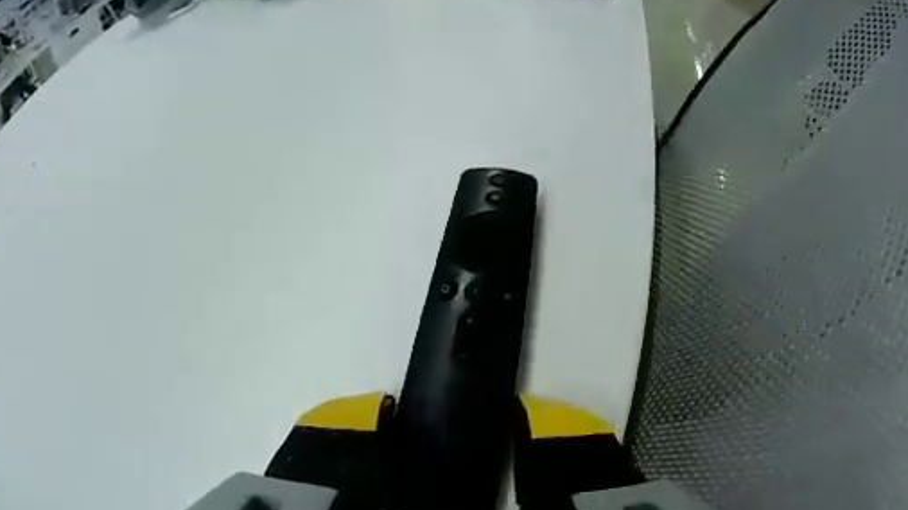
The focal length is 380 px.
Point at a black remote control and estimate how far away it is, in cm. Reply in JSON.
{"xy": [454, 422], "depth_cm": 9.5}
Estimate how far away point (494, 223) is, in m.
0.14
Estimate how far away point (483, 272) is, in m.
0.12
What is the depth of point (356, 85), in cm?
25.3
